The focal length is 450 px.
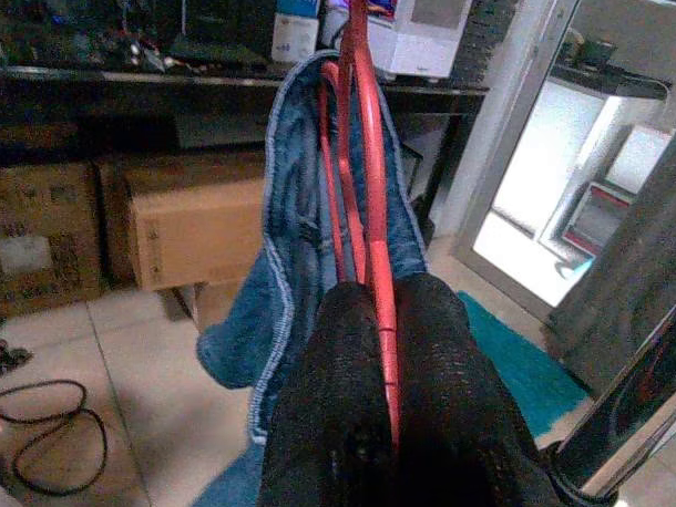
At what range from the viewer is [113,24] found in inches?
30.14

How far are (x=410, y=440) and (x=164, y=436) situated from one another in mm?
975

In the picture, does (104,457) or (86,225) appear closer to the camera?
(104,457)

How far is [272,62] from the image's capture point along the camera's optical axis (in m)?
0.898

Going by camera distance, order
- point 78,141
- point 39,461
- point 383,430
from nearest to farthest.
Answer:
point 383,430
point 39,461
point 78,141

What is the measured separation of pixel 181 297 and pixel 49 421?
39.1 cm

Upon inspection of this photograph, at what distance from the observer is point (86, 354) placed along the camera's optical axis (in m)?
1.016

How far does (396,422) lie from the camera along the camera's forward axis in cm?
7.2

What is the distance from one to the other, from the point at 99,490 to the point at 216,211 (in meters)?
0.554

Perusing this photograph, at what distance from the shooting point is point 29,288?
1059 millimetres

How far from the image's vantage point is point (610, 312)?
1.111 metres

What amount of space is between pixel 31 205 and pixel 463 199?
1205mm

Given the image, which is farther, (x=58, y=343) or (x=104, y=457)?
(x=58, y=343)

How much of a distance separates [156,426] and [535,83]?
1.325 meters

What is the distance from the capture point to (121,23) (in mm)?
761

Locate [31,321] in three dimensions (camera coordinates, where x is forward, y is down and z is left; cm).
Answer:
(107.2, 16.3, 73.1)

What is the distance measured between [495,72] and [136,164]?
0.967m

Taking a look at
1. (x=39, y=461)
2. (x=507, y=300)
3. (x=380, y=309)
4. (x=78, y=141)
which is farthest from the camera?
(x=507, y=300)

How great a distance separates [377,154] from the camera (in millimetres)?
80

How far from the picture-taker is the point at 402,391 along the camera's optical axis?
2.70 inches

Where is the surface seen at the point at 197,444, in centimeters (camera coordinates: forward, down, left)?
(90.2, 38.5, 28.2)

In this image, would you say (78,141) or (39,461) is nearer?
(39,461)

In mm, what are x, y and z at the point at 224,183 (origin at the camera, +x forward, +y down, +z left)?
(974, -153, 246)
